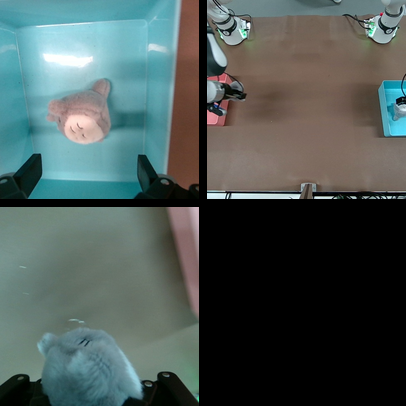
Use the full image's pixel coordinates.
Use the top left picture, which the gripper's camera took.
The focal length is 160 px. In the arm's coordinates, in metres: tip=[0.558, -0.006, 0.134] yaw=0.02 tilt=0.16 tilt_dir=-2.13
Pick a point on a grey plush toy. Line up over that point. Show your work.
Grey plush toy: at (82, 117)
Going straight down, the gripper lands at: (95, 137)
Gap right in the picture ≈ -0.017 m
Gap up in the picture ≈ 0.030 m
Picture right, in the arm's axes = (cos(yaw), sin(yaw)) = (cos(0.02), sin(0.02)) = (1.000, 0.020)
Picture up, in the arm's axes = (-sin(yaw), cos(yaw)) = (-0.020, 1.000)
Move = gap right * picture right + gap up * picture up = -0.017 * (1.000, 0.020) + 0.030 * (-0.020, 1.000) = (-0.018, 0.030) m
New position = tip + move = (0.558, -0.006) + (-0.018, 0.030) = (0.540, 0.024) m
Length of the move = sqrt((-0.018)^2 + 0.030^2) = 0.035 m
Lined up to begin with (within 0.02 m)? 0.035 >= 0.02, so no
